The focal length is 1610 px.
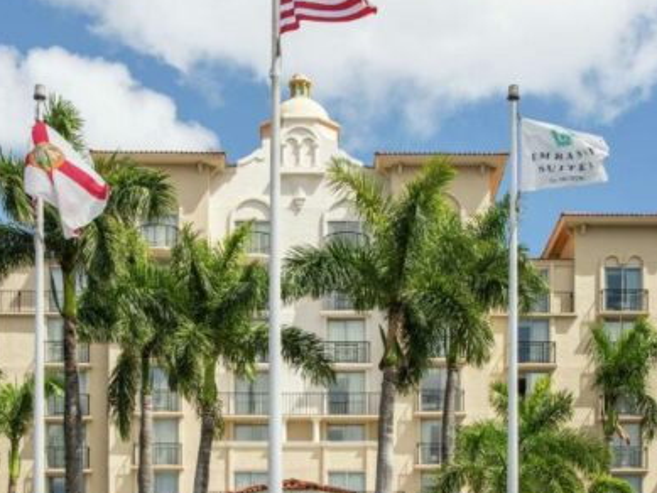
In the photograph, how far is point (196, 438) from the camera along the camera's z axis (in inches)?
2663

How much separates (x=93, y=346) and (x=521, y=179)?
38.3m

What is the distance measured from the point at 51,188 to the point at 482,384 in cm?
4039

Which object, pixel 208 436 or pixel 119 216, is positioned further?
pixel 208 436

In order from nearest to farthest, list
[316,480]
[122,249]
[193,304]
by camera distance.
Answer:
[122,249], [193,304], [316,480]

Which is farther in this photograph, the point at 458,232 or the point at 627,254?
the point at 627,254

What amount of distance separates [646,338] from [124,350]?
79.5ft

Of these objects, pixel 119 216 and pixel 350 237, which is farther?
pixel 350 237

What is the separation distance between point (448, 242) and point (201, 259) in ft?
22.7

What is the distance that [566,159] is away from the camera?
3304 centimetres

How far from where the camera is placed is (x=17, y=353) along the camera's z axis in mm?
68396

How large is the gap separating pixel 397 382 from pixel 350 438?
23.7m

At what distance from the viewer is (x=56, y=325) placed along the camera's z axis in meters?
71.4

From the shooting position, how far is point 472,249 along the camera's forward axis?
4605 cm

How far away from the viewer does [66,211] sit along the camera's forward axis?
101 feet

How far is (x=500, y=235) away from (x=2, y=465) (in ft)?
94.2

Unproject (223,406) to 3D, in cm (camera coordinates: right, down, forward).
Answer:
(-436, 665, 6675)

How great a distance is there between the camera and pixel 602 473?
5448 centimetres

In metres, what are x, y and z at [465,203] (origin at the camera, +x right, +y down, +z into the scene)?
(5.87, -1.85, 69.69)

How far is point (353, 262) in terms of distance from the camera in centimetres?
4351

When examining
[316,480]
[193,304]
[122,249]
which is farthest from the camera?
[316,480]

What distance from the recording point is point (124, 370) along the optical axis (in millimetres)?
44421

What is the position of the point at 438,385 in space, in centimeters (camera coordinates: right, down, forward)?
(464, 591, 6847)
